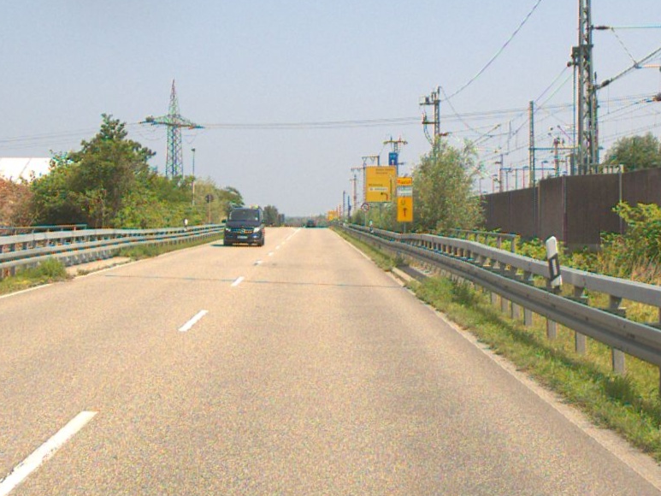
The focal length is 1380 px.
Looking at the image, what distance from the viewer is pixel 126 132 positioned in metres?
57.0

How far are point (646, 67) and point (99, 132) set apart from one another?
22.0 meters

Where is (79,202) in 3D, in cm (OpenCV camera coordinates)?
(-954, -164, 5242)

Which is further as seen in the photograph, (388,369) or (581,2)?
(581,2)

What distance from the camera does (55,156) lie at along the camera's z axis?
60449mm

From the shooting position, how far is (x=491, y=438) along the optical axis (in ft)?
32.5

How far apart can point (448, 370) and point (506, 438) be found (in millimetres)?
4466

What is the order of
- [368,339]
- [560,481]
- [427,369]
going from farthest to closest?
[368,339] > [427,369] > [560,481]

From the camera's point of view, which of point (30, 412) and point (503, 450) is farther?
point (30, 412)

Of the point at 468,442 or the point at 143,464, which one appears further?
the point at 468,442

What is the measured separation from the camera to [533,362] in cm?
1440

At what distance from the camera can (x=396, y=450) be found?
936 centimetres

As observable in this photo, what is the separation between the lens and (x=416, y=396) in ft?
40.5

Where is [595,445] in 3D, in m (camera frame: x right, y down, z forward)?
(1.83, 1.30, 9.58)

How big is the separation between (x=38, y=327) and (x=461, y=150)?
1915 inches

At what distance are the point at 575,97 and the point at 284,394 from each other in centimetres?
3968

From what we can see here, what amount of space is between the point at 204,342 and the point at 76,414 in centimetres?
630

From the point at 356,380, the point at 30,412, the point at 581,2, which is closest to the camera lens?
the point at 30,412

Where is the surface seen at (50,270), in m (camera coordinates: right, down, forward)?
(-6.36, 0.49, 31.43)

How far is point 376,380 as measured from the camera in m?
13.6

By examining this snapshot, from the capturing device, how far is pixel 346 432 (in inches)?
403

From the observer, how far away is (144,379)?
43.7 feet

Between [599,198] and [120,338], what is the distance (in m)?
30.4
